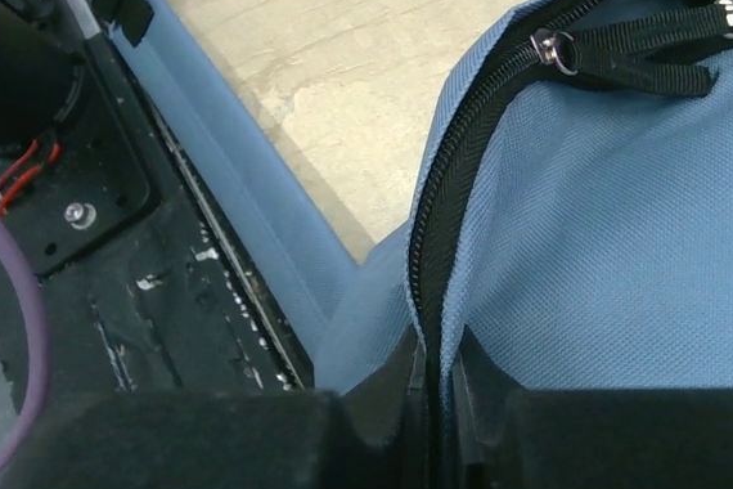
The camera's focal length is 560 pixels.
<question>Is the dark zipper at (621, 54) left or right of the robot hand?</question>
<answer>Right</answer>
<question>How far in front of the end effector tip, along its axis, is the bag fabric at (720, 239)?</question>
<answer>0.012 m</answer>
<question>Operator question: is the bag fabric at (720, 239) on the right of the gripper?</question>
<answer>Yes</answer>
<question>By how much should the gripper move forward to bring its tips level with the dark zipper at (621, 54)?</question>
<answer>0.053 m</answer>
